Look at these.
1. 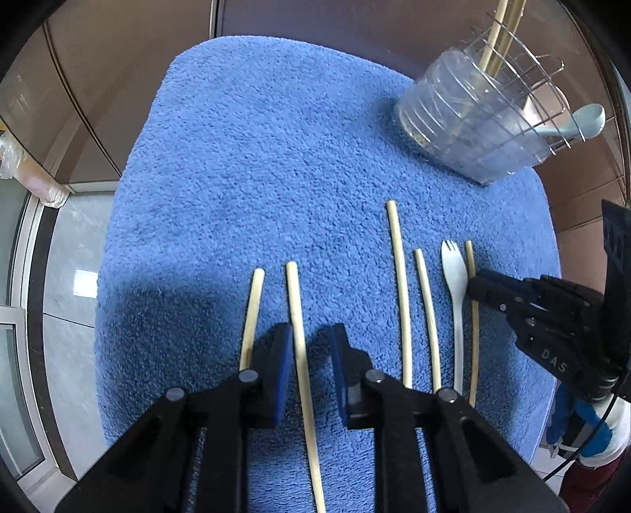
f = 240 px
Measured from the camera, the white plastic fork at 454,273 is 158 mm away.
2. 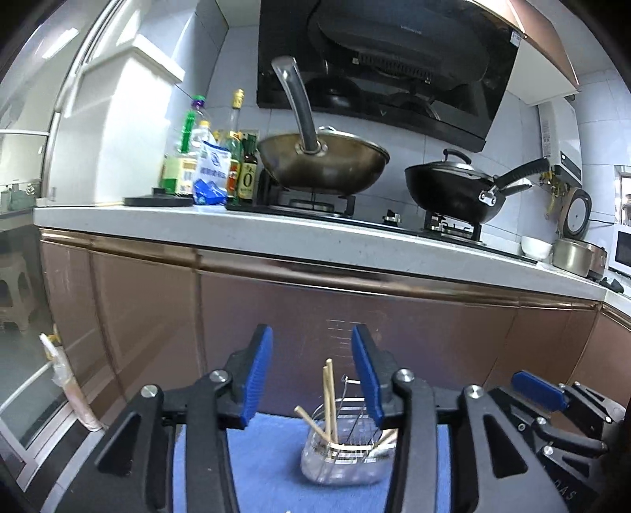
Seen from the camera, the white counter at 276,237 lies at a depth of 292 mm.
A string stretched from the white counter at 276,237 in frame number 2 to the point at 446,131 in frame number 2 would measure 819 mm.
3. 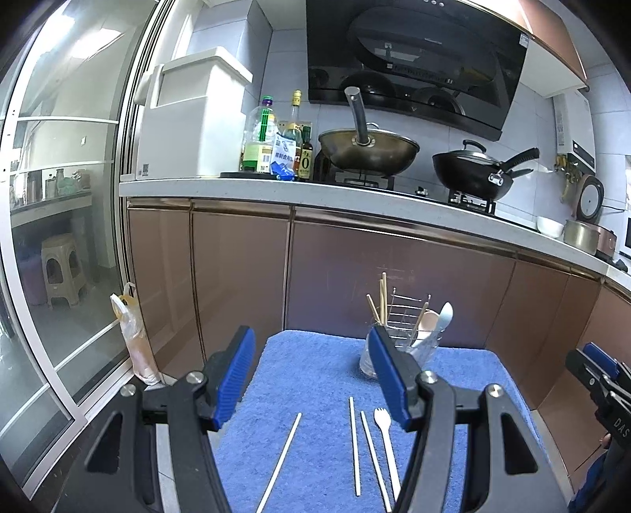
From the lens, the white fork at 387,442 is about 285 mm away.
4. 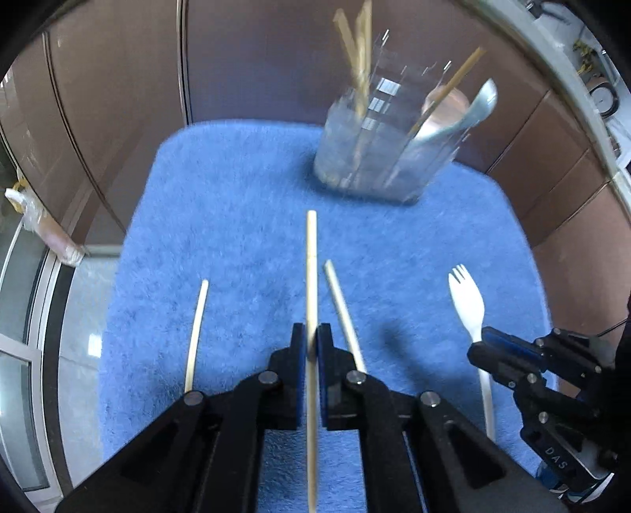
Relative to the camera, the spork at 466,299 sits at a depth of 126 mm.
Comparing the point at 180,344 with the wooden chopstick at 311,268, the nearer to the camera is the wooden chopstick at 311,268.
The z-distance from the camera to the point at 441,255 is 247 mm.
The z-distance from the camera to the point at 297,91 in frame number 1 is 152 mm.
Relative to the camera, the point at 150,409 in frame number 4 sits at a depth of 128 mm.
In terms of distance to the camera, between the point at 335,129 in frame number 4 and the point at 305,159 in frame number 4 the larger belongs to the point at 305,159 in frame number 4.
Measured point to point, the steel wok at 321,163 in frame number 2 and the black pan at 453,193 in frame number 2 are 328 mm apart.
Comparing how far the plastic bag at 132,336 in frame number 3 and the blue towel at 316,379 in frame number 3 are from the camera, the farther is the plastic bag.
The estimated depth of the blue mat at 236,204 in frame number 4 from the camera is 223 mm.
